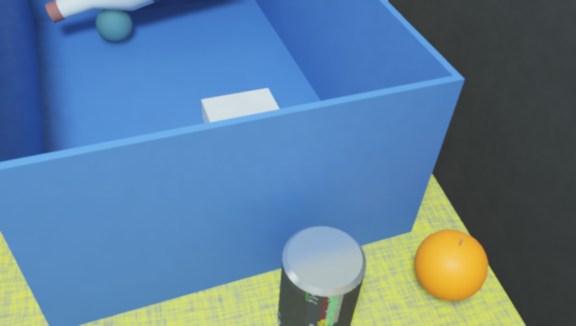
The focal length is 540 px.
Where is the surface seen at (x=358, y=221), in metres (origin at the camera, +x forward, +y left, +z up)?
(0.579, -0.077, -0.063)

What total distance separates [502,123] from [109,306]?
2.653ft

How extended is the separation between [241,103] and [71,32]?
36.2cm

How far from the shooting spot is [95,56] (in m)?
0.85

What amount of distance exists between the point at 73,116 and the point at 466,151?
812 millimetres

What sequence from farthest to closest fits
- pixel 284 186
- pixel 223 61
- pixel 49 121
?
pixel 223 61 > pixel 49 121 > pixel 284 186

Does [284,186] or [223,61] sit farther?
[223,61]

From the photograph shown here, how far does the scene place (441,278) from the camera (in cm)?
53.2

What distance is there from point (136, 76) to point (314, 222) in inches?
16.44

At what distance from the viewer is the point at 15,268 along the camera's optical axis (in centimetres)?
56.9

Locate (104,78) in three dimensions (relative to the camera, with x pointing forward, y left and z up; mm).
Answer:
(809, 277, 127)

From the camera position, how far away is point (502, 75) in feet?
3.33

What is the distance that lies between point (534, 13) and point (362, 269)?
26.18 inches

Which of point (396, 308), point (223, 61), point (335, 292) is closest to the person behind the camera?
point (335, 292)

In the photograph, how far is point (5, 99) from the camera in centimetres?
50.6

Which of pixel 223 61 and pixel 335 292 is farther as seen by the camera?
pixel 223 61

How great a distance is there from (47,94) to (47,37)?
158 millimetres

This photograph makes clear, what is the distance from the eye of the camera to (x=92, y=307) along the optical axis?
51.5cm

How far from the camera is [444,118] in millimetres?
510

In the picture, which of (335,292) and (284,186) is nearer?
(335,292)

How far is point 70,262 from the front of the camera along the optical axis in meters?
0.46

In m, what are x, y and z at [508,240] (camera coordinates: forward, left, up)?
(1.070, -0.439, -0.153)

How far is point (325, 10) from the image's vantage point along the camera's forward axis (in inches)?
28.23
